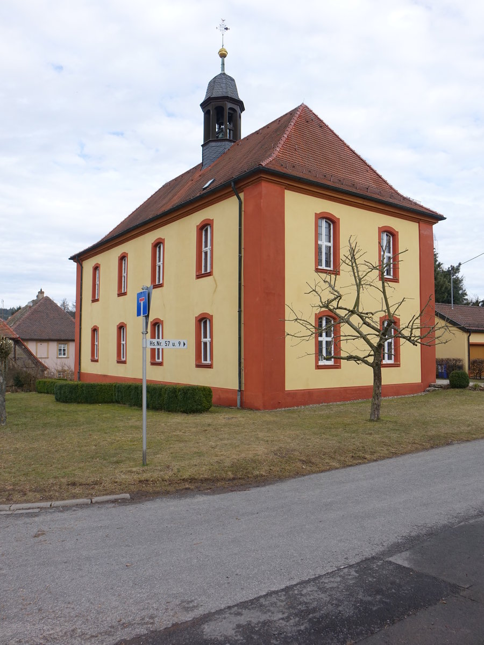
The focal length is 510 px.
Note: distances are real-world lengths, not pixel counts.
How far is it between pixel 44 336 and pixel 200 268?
1310 inches

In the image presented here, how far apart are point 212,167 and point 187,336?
8.04m

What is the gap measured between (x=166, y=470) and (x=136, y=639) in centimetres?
446

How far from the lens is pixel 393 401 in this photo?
57.0ft

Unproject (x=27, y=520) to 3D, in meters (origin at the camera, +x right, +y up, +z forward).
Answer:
(-2.32, -2.15, 5.56)

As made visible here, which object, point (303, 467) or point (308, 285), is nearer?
point (303, 467)

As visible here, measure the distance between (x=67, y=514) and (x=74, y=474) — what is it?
1.67m

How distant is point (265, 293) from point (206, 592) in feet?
40.2

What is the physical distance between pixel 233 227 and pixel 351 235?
421cm

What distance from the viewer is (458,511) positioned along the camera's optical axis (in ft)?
18.6

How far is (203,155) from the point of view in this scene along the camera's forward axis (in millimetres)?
24438

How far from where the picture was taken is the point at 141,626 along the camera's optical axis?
3.29 metres

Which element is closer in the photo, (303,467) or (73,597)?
(73,597)

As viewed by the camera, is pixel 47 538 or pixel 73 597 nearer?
pixel 73 597

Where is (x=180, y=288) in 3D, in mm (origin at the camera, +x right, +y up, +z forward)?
(-2409, 1336, 20094)

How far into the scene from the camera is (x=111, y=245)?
2639 cm

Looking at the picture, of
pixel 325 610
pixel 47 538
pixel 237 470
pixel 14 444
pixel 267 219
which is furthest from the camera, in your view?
pixel 267 219

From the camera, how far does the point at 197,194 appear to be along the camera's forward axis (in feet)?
63.2

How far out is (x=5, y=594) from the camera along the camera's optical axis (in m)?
3.74

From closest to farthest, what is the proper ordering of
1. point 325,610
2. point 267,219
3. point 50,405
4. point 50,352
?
point 325,610 → point 267,219 → point 50,405 → point 50,352

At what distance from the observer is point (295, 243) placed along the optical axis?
1656cm

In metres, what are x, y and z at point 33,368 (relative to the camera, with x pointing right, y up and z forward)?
(-11.80, -2.60, 29.00)

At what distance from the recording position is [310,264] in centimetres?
1694
